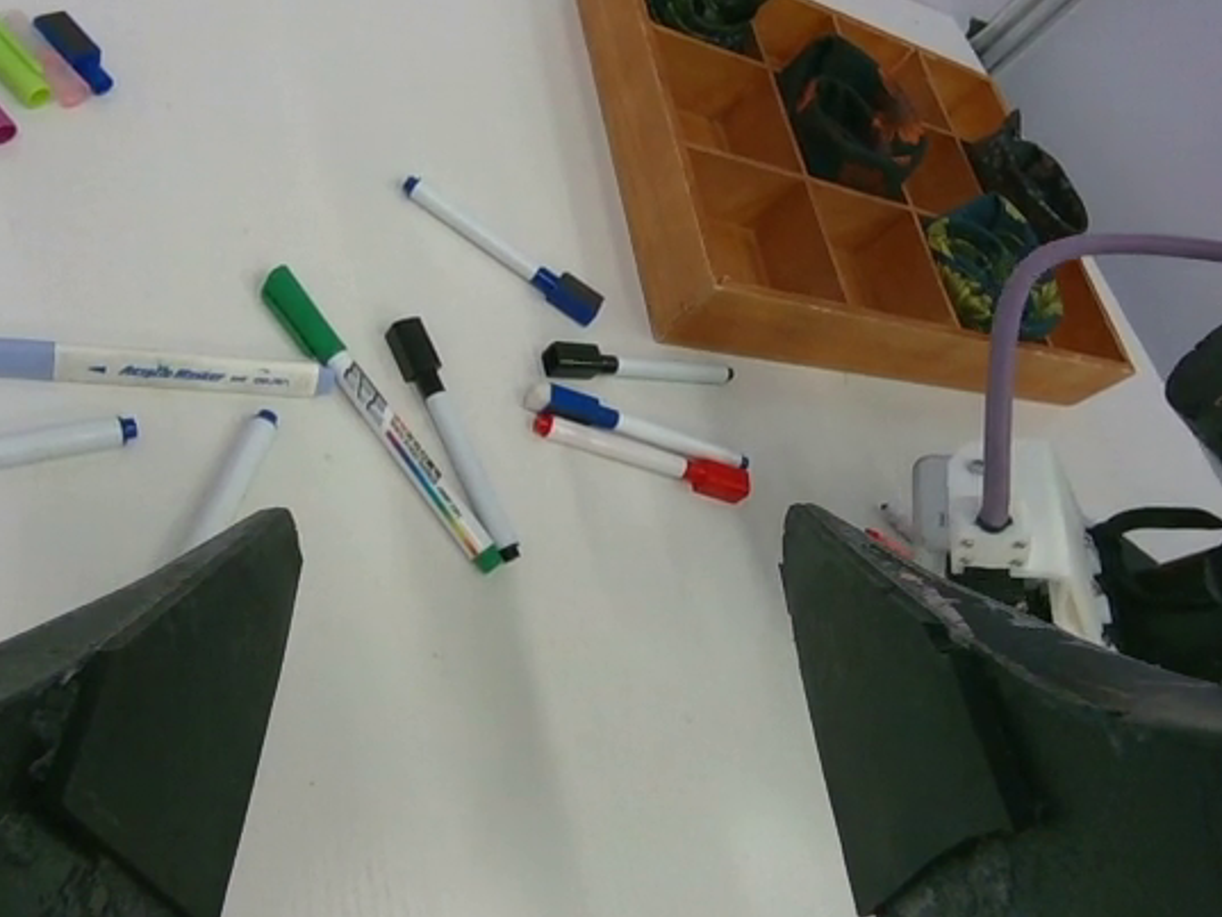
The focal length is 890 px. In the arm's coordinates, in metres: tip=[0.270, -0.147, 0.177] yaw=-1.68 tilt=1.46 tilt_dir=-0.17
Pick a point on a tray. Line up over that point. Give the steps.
Tray: at (649, 162)
Spot straight below the gripper: (296, 734)
Error right in the picture: about 0.129 m
Error up in the picture: about 0.284 m
Picture right, in the arm's axes = (cos(yaw), sin(yaw)) = (cos(-1.68), sin(-1.68)) = (-0.109, -0.994)
Picture up, in the arm's axes = (-sin(yaw), cos(yaw)) = (0.994, -0.109)
Move = error right * picture right + error up * picture up = 0.129 * (-0.109, -0.994) + 0.284 * (0.994, -0.109) = (0.268, -0.159) m
New position = tip + move = (0.270, -0.147) + (0.268, -0.159) = (0.538, -0.306) m
Length of the move = sqrt(0.268^2 + (-0.159)^2) = 0.312 m
Lined up already (within 0.02 m)? 0.312 >= 0.02, so no
